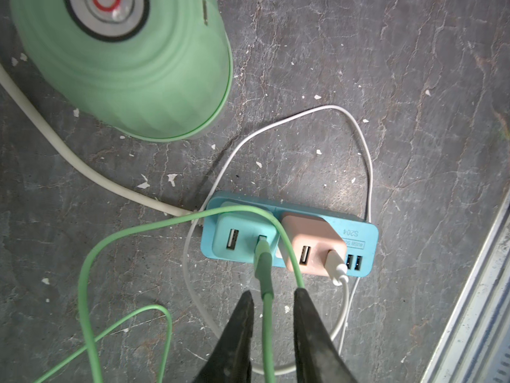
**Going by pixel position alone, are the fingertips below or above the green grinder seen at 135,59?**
Below

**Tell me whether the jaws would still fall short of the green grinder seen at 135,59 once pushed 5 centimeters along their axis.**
No

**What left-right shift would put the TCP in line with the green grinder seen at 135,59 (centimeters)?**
5.3 centimeters to the left

